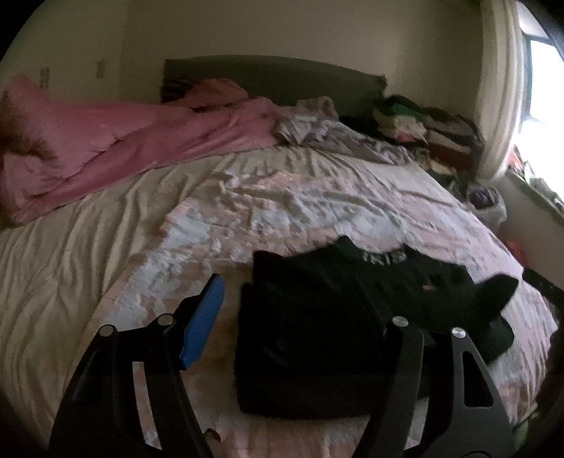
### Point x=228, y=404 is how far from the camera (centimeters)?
13.8

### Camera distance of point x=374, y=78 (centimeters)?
161.1

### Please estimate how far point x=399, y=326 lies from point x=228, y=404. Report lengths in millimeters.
167

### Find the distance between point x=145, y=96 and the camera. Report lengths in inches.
66.1

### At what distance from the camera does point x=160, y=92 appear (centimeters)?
164.5

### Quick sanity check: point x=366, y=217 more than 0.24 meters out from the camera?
yes

